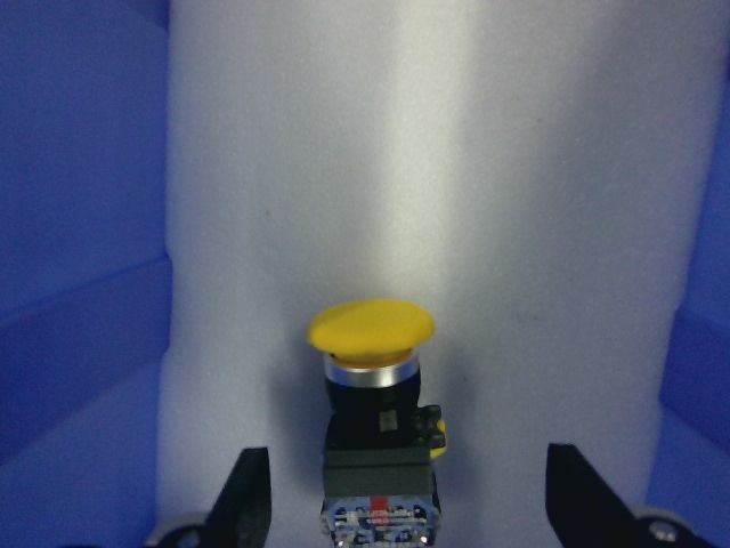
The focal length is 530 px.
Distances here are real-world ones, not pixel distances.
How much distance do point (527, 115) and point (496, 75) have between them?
0.053ft

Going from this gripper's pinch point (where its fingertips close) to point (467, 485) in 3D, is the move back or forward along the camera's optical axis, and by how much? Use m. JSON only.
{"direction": "forward", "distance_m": 0.035}

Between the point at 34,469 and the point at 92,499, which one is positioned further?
the point at 92,499

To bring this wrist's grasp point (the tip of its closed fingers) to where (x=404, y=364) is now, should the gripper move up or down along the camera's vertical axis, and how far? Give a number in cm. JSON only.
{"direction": "up", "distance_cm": 3.1}

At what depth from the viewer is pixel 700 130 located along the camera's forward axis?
0.556 ft

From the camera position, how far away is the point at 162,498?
0.646 feet

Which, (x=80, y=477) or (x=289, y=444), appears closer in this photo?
(x=80, y=477)

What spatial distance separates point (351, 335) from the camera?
0.16 meters

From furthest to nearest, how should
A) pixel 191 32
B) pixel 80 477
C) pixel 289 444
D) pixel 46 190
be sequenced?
pixel 289 444 > pixel 191 32 > pixel 80 477 > pixel 46 190

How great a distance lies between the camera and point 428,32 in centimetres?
16.9

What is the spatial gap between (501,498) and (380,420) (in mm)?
69

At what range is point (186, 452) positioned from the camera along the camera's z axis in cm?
19.5

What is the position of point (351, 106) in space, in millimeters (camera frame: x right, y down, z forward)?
(-5, -55, 174)

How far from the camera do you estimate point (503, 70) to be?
0.17 metres

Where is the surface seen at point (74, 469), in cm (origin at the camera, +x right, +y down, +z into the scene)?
(-7.9, 5.3, 14.2)

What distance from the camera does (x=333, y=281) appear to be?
0.602ft

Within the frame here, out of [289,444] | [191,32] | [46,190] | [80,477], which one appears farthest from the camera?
[289,444]

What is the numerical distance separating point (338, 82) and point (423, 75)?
28 millimetres

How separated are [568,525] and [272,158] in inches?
5.43

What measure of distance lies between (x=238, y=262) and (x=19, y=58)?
8.8cm

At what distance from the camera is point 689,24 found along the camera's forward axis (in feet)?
0.54

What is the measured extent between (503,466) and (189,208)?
0.14 meters

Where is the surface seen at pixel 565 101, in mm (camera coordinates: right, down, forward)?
(64, -56, 171)

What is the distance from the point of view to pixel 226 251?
7.16 inches

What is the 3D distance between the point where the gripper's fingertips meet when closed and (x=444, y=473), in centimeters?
4.1

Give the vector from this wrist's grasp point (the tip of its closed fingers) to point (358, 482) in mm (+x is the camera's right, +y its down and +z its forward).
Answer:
(-14, 5, 0)
